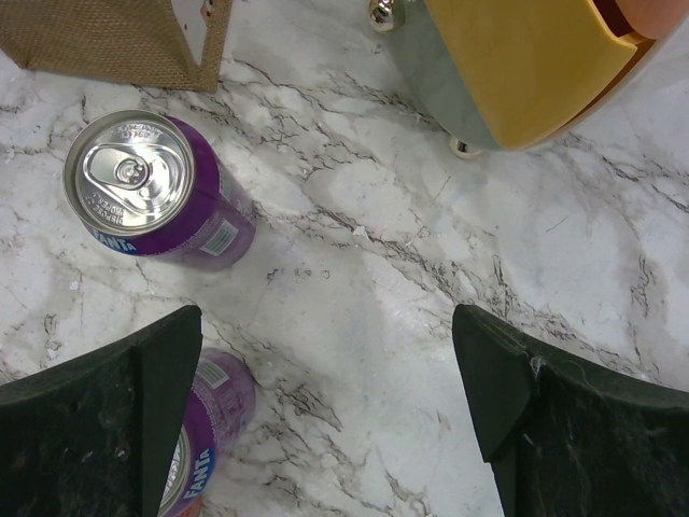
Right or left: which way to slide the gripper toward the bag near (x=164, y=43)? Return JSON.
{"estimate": "left"}
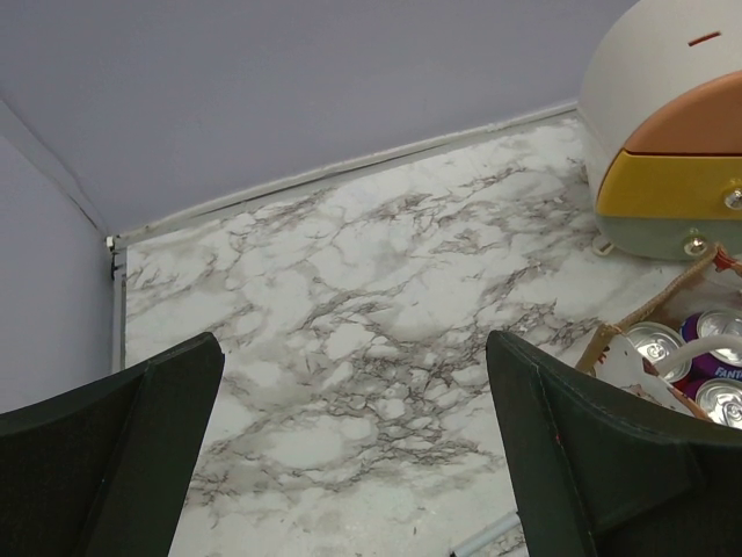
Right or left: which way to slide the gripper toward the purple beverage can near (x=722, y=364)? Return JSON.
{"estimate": "right"}
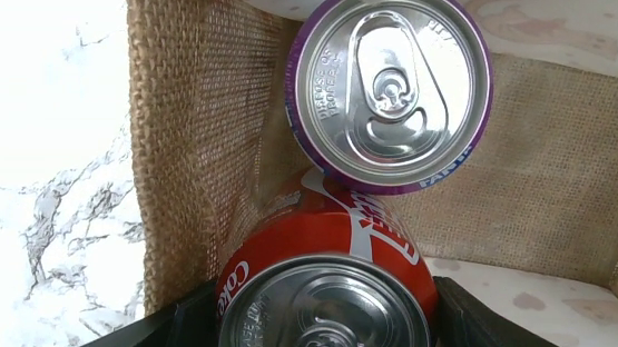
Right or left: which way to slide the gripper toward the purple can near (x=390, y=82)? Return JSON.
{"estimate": "right"}
